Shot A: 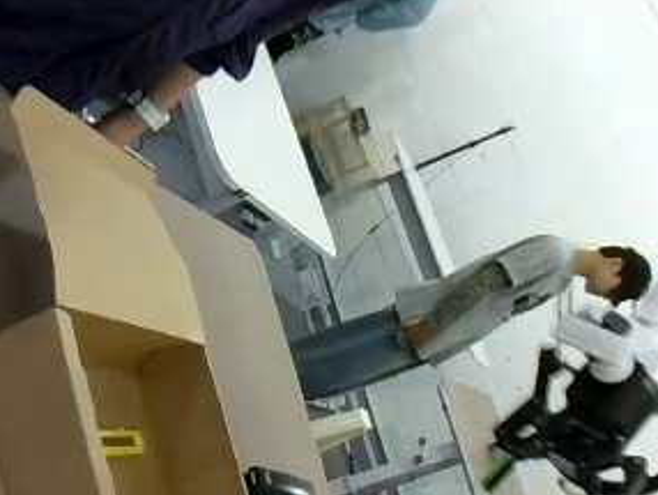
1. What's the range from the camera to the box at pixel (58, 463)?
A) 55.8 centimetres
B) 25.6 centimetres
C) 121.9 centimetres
A
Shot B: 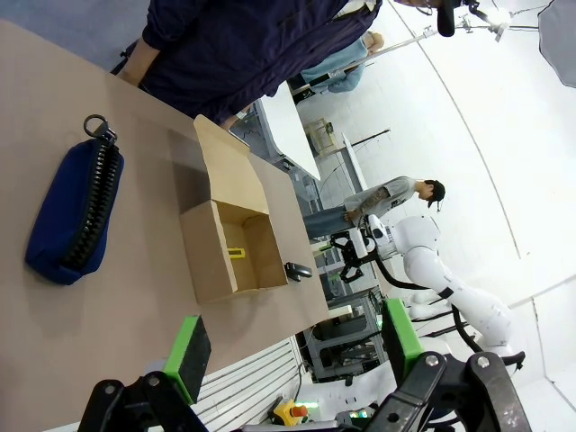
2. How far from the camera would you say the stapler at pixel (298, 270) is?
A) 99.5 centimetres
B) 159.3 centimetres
A
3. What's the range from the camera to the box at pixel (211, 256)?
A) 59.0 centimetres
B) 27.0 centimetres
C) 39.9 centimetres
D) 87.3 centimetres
A
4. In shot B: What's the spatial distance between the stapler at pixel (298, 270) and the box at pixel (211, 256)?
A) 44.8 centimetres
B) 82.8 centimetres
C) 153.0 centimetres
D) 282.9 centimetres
A
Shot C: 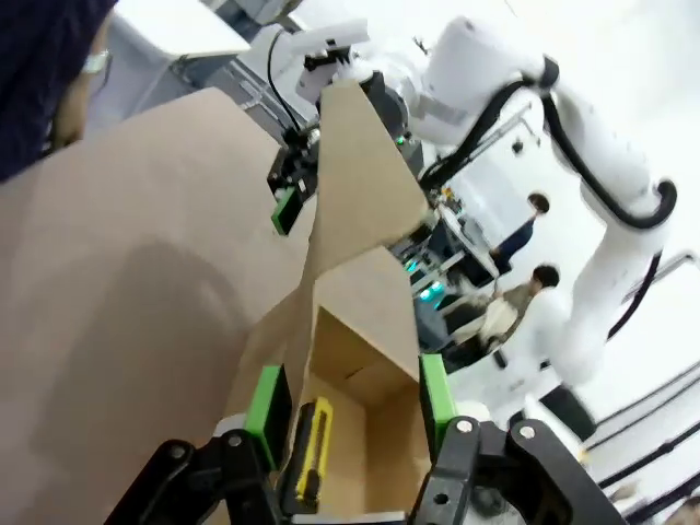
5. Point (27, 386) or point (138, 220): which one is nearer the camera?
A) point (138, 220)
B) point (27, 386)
B
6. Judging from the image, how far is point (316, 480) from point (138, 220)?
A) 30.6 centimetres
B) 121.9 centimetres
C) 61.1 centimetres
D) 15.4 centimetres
A
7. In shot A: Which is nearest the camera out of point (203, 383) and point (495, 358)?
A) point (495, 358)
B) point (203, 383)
B
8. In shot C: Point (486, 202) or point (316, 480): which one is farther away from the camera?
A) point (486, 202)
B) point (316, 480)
A
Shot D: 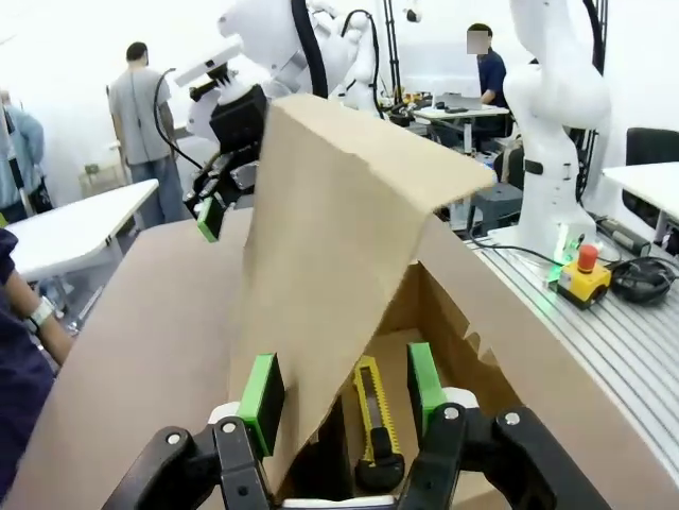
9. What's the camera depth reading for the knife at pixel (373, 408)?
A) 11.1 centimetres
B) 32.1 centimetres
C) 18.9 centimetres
B
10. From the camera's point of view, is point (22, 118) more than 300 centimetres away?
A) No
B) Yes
A
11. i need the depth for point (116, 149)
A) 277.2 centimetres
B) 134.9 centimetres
A
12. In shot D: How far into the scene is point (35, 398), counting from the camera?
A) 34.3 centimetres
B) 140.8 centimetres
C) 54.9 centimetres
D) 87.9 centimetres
A
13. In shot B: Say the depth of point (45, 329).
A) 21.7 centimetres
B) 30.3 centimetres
B
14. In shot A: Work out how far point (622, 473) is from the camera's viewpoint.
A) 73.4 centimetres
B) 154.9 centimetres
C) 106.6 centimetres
A
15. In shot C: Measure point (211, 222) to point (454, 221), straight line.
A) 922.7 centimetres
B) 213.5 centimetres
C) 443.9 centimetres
B
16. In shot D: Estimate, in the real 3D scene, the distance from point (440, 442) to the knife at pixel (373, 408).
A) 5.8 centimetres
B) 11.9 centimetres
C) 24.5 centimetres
C
